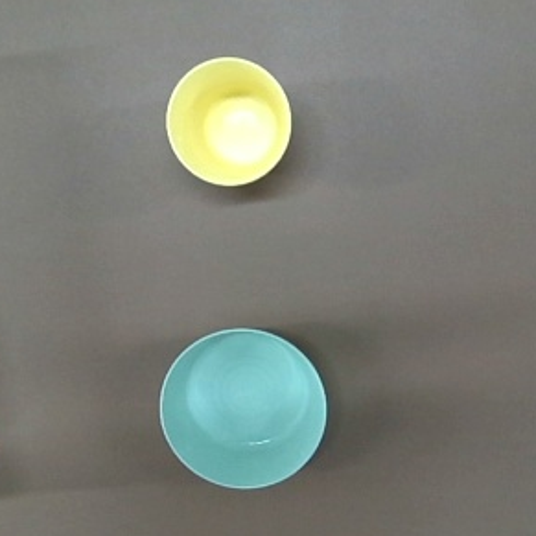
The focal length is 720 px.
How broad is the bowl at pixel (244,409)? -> Just about 4.8 inches.
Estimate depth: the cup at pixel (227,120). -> Estimated at 20.1 inches.
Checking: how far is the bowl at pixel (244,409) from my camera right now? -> I'd estimate 21.9 inches.
